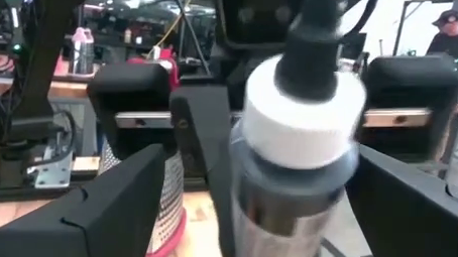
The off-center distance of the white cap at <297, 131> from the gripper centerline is 0.4 centimeters to the right.
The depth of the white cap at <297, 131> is 6.9 centimeters.
